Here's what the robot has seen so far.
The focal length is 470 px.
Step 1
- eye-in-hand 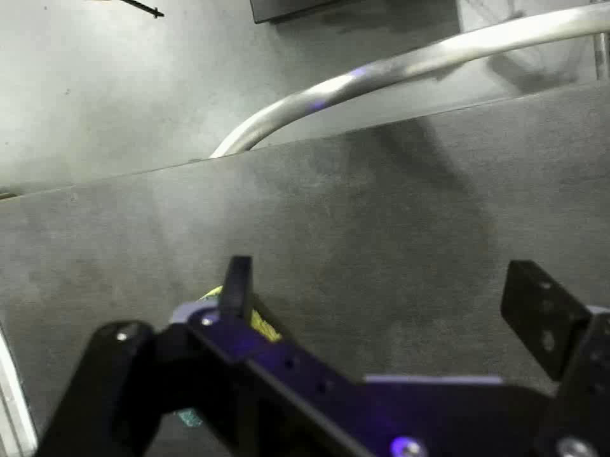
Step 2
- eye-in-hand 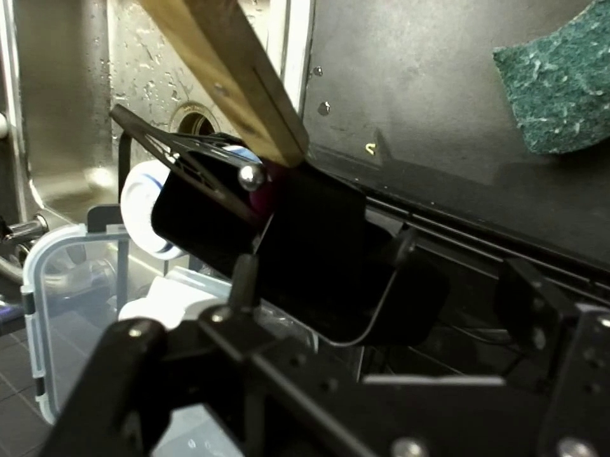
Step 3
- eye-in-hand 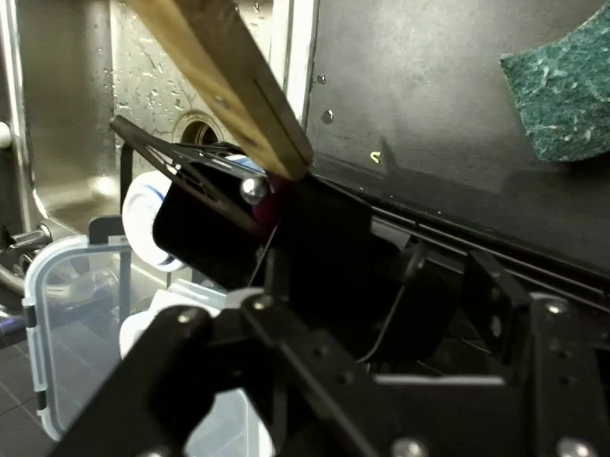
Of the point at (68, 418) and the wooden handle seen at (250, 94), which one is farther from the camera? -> the point at (68, 418)
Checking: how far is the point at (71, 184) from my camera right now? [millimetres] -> about 773 millimeters
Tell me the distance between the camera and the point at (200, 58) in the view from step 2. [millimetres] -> about 135 millimeters
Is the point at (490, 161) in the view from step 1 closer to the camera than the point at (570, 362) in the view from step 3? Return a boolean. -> false
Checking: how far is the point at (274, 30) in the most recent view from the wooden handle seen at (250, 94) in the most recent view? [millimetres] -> about 289 millimeters
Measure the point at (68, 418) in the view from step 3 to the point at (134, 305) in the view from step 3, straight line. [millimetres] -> about 111 millimeters
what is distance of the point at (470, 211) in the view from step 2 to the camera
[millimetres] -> about 333 millimeters
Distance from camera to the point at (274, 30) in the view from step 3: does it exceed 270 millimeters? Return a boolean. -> true
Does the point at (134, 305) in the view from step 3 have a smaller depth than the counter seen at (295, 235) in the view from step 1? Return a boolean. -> false
